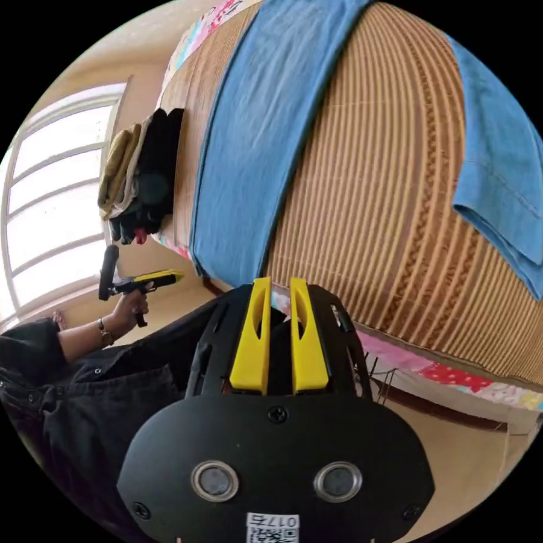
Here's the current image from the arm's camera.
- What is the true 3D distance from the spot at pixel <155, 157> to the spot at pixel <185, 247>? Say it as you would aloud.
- two hundred seventy-five millimetres
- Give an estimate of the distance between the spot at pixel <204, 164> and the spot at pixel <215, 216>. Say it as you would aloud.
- one hundred four millimetres
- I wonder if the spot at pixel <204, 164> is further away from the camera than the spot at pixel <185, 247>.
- no
